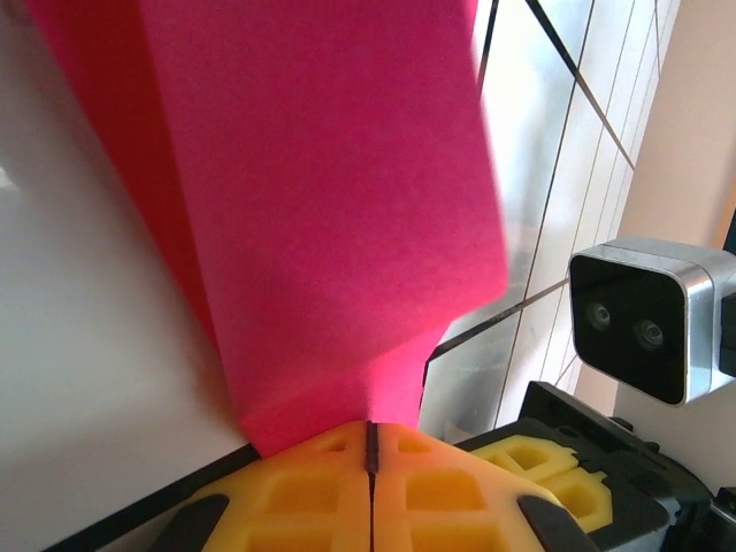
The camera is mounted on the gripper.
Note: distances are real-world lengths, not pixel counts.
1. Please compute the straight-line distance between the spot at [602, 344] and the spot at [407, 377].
0.083 meters.
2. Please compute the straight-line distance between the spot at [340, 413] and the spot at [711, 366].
0.106 meters.
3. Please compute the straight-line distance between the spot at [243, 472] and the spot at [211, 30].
0.061 meters.
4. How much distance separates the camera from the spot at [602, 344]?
0.147 meters.
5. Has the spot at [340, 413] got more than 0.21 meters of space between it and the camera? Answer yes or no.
No.
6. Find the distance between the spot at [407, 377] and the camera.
0.099 meters.
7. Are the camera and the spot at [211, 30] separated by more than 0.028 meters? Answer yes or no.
Yes.
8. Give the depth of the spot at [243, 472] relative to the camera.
0.071 meters.
